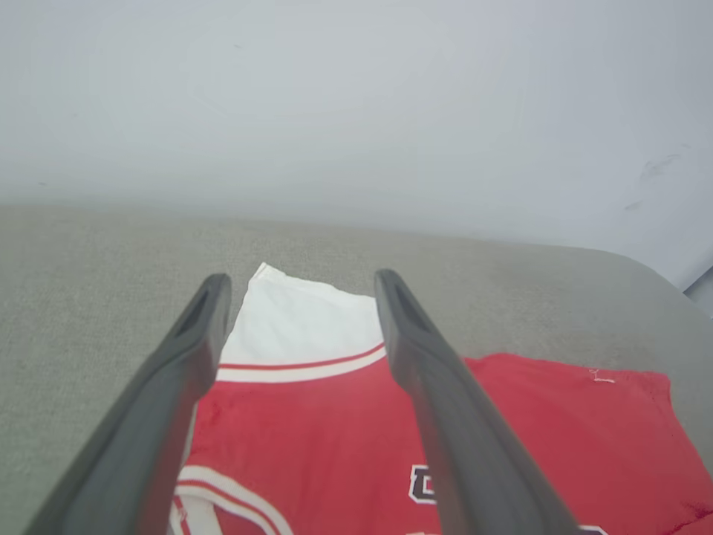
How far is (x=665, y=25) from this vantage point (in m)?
0.561

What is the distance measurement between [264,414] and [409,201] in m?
0.502

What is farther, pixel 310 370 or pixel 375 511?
pixel 310 370

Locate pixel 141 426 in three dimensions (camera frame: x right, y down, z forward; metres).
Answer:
(-0.037, 0.027, 0.059)

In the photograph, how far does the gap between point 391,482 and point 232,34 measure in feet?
1.665

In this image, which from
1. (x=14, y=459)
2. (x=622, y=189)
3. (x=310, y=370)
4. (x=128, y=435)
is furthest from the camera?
(x=622, y=189)

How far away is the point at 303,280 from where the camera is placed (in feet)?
1.196

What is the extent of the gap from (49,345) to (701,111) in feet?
3.369

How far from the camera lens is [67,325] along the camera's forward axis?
26.4 cm

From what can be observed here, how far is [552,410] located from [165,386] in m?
0.352

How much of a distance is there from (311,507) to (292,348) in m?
0.114

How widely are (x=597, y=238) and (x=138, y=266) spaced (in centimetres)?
92.3

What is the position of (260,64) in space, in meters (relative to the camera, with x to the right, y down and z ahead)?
(-0.128, -0.271, 0.464)

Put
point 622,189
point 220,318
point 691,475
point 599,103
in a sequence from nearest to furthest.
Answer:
point 220,318 → point 691,475 → point 599,103 → point 622,189

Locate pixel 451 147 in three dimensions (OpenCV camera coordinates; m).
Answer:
(0.155, -0.200, 0.617)

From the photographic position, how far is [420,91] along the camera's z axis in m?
0.541

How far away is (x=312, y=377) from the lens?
0.943ft

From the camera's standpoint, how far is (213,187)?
564mm

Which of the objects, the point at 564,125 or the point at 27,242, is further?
the point at 564,125

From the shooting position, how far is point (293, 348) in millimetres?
301

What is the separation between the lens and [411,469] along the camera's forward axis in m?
0.260

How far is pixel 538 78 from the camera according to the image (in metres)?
0.572

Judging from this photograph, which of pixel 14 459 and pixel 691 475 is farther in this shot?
pixel 691 475
